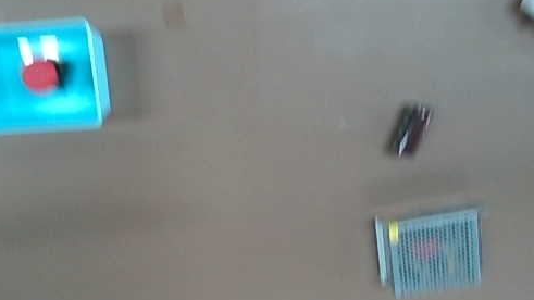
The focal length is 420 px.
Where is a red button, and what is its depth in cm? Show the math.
Pixel: (40, 75)
Endpoints: (22, 76), (59, 76)
Size in the image = 59 - 22 = 37 px
True size: about 3.9 cm
Depth = focal length * true size / size in the image = 420 * 3.9 / 37 = 44.3 cm
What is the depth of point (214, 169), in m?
0.548
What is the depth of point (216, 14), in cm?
50.2
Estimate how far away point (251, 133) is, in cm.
53.5
